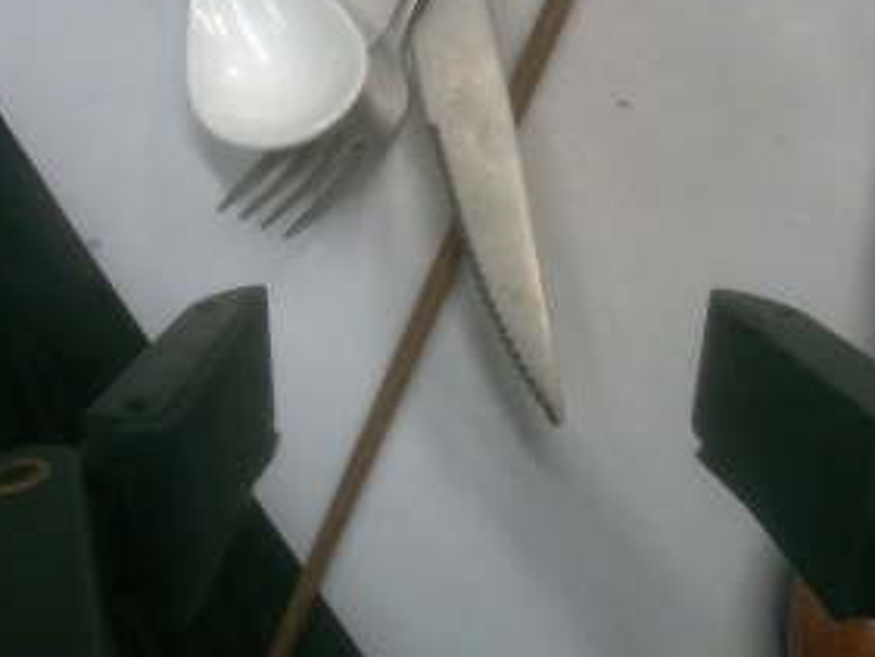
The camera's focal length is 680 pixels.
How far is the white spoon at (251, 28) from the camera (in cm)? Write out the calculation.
Real size ≈ 4.1 cm
Edge pixels: (189, 31), (354, 24)
Size in pixels = √((354 - 189)² + (31 - 24)²) = 165 px
Depth = focal length · real size / size in pixels = 680 · 4.1 / 165 = 16.9 cm
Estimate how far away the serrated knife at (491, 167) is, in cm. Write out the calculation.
Real size ≈ 1.6 cm
Edge pixels: (447, 177), (517, 162)
Size in pixels = √((517 - 447)² + (177 - 162)²) = 72 px
Depth = focal length · real size / size in pixels = 680 · 1.6 / 72 = 15.1 cm
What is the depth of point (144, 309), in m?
0.16
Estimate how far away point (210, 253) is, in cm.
16.6
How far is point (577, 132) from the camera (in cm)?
17.0
